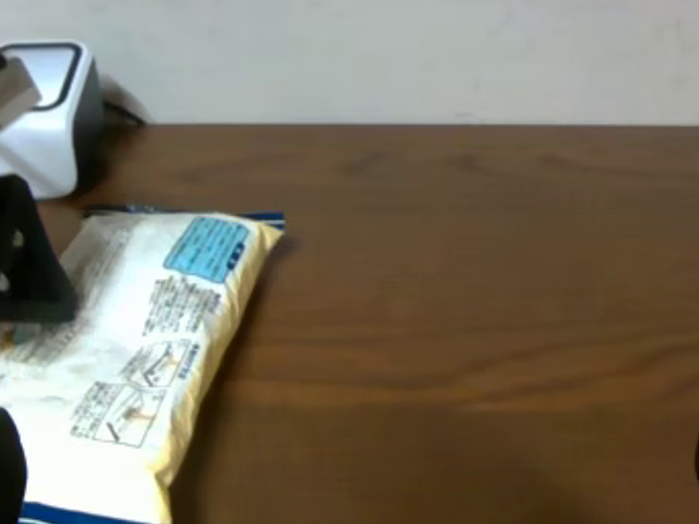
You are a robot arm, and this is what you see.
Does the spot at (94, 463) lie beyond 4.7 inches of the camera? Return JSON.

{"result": true}

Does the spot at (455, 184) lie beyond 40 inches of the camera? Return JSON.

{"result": false}

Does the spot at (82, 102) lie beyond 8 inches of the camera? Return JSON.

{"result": true}

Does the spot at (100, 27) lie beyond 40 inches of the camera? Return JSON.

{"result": false}

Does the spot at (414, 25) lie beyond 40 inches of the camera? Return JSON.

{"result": false}

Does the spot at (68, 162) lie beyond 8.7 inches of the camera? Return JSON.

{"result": true}

